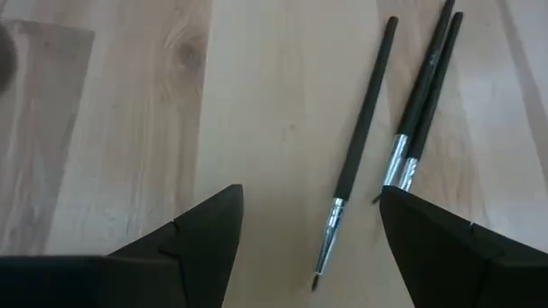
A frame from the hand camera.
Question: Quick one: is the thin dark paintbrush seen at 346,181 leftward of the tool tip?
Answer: no

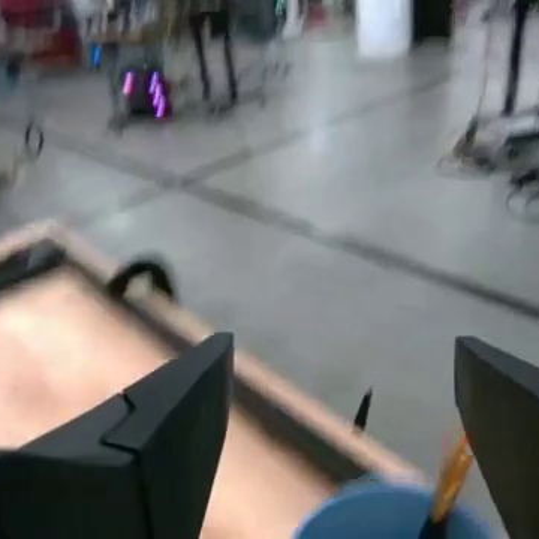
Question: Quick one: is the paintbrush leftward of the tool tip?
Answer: no

